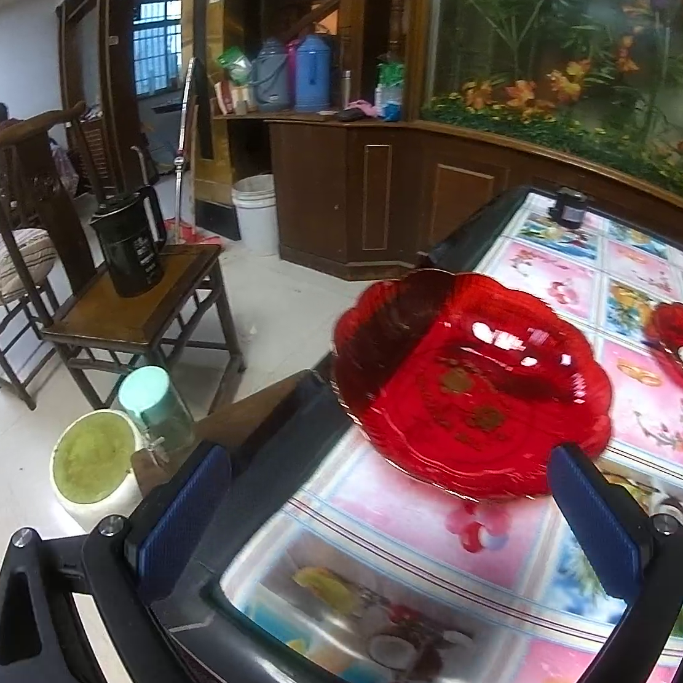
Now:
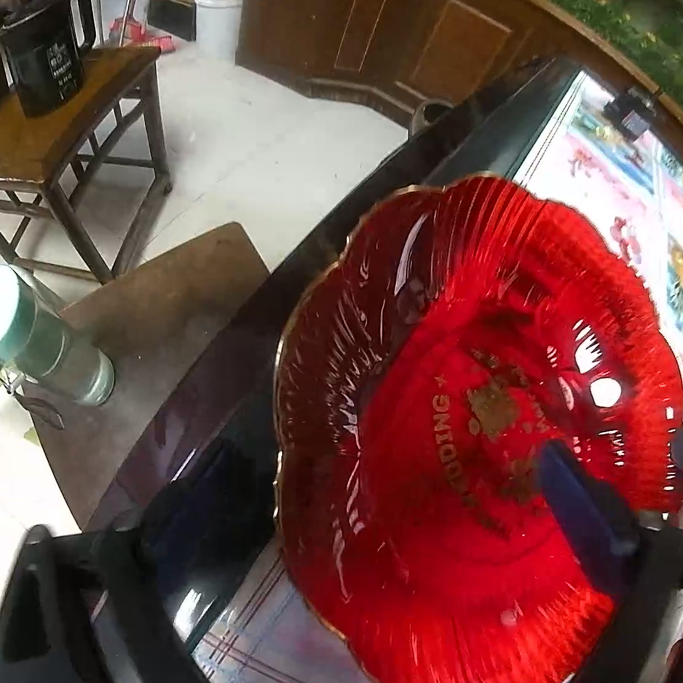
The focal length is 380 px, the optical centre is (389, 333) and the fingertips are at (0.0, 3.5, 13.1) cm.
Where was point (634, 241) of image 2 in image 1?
[571, 292]
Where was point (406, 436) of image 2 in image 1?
[407, 401]
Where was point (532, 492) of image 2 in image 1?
[491, 425]
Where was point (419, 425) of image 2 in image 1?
[414, 396]
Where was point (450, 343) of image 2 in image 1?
[428, 357]
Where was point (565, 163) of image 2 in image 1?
[508, 261]
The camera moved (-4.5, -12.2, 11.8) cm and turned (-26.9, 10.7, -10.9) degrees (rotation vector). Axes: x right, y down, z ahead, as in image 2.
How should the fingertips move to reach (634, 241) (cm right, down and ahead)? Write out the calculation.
Match in image 1: (571, 292)
Lens distortion: too large to triangulate
Estimated depth ≈ 26.2 cm
Right of the camera ≈ 20.4 cm
Down from the camera ≈ -7.6 cm
From the fingertips = (right, down, depth) − fingertips = (20.4, -7.6, 26.2) − (0.0, 3.5, 13.1) = (20.4, -11.1, 13.1) cm
Would closing now pinch that exact spot? no
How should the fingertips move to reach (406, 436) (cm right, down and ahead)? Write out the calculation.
Match in image 1: (407, 401)
Lens distortion: small
Without the rotation = (407, 401) rotated by (26.9, -10.7, 10.9) degrees = (338, 214)
Parallax in y = 214 − 436 = -222 px
Pixels from centre = 214 − 333 = -119 px
Depth = (focal length × move down − pixels from centre × move ahead) / parallax = (380 × (-12.2) − (-119) × 11.8) / (-222) = (-4636 − (-1404.2)) / (-222) = -3231.8 / (-222) = 14.6 cm
Right of the camera ≈ 0.7 cm
Down from the camera ≈ 4.1 cm
From the fingertips = (right, down, depth) − fingertips = (0.7, 4.1, 14.6) − (0.0, 3.5, 13.1) = (0.7, 0.6, 1.5) cm
Would closing now pinch that exact spot? maybe
